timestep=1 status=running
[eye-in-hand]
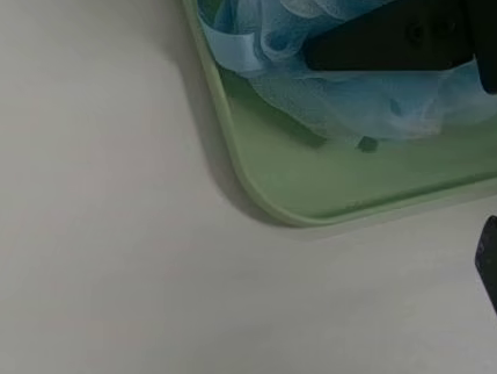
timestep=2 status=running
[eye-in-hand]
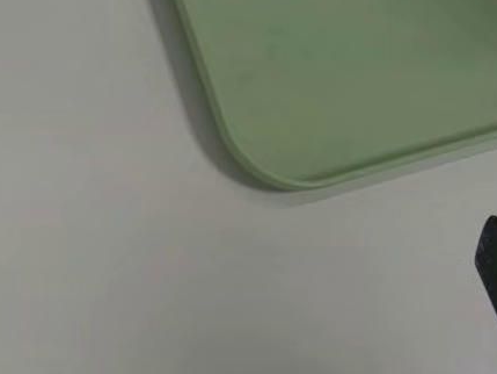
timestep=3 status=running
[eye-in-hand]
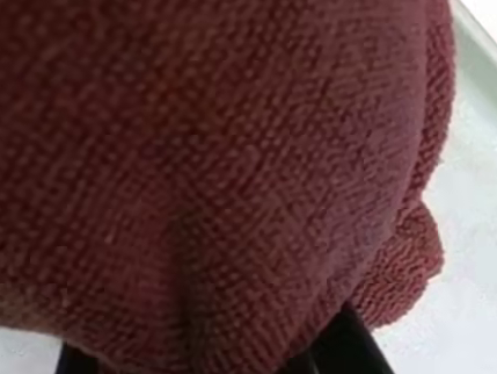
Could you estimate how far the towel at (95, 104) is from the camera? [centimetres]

9.0 cm.

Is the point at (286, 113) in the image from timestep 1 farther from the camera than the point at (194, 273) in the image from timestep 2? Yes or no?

Yes.

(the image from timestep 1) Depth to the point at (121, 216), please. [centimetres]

29.4 cm.

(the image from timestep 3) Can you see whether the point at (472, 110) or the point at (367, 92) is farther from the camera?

The point at (472, 110).

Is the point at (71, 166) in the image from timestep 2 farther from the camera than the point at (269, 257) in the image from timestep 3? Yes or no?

Yes.

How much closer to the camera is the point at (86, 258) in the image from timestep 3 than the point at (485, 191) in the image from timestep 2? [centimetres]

24.7 cm.

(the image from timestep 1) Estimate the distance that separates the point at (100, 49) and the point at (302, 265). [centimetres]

12.3 cm.

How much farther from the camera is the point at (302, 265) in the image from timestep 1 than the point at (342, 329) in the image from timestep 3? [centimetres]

19.5 cm.

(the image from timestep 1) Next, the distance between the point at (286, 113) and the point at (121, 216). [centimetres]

8.7 cm.

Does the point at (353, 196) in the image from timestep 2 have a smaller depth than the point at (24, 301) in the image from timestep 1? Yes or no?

No.

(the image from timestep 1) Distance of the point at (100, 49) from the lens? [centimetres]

31.3 cm.

